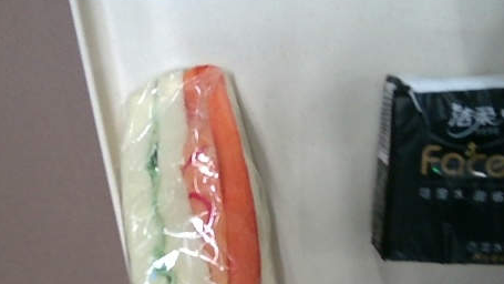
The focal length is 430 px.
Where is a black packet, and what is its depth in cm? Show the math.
Pixel: (456, 137)
Opposite edges: (449, 261), (465, 78)
Apparent size = √((465 − 449)² + (261 − 78)²) = 184 px
Actual size ≈ 7.1 cm
Depth = focal length × actual size ÷ apparent size = 430 × 7.1 ÷ 184 = 16.6 cm
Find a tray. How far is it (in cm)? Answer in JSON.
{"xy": [314, 0], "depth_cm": 17.9}
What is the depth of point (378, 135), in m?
0.19
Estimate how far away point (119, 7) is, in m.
0.19
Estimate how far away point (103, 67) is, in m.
0.19
